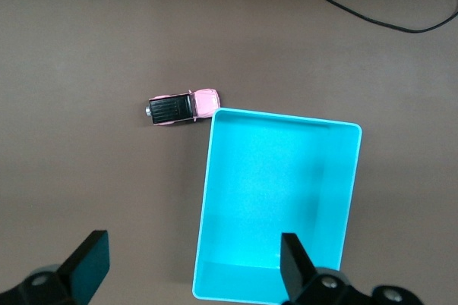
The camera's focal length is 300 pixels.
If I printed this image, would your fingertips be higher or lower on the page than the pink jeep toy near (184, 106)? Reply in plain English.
The fingertips are lower in the image.

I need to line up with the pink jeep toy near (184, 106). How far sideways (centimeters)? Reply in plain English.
The lateral move that lines the hand up with the pink jeep toy near (184, 106) is 4.3 cm to the left.

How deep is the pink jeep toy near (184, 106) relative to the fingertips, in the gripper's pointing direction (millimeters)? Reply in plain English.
Ignoring sideways offset, the pink jeep toy near (184, 106) is ahead of the fingertips along the approach axis by 373 mm.

